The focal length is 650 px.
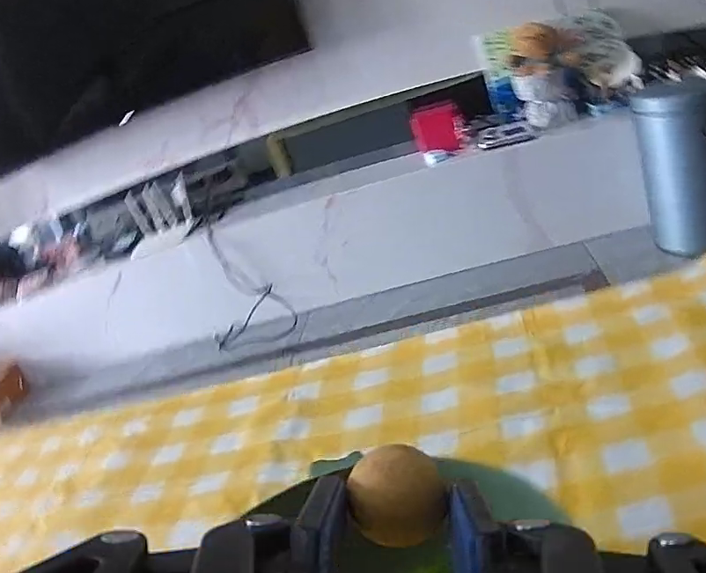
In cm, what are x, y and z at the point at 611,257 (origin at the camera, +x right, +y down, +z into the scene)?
(63.9, -7.9, 155.6)

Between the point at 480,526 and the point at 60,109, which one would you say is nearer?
the point at 480,526

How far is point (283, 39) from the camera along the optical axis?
174.6 centimetres

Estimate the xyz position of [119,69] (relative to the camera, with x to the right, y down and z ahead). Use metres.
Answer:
(-0.702, -0.656, 1.819)

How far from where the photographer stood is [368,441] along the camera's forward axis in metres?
0.479

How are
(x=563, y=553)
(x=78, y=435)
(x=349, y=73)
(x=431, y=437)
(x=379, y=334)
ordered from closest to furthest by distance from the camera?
(x=563, y=553) < (x=431, y=437) < (x=78, y=435) < (x=379, y=334) < (x=349, y=73)

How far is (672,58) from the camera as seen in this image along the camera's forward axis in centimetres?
169.8

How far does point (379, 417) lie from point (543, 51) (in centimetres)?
147.9

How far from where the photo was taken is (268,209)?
182.6 cm

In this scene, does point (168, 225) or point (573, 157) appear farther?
point (168, 225)

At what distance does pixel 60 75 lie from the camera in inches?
72.38

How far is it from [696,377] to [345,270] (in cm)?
142.5

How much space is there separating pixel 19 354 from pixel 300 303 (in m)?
1.033

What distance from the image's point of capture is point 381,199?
1727 millimetres

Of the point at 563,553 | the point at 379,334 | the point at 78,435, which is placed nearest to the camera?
the point at 563,553

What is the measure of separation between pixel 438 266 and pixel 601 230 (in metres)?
0.451

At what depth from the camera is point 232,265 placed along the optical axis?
183.9 centimetres

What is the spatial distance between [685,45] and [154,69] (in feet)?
5.109

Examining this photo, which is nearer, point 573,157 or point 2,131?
point 573,157

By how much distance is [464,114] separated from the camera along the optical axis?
1873mm

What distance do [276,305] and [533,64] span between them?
98.2 centimetres

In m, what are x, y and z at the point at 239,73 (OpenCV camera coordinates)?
(-0.328, -0.608, 1.800)

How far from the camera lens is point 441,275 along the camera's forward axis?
1.780 m
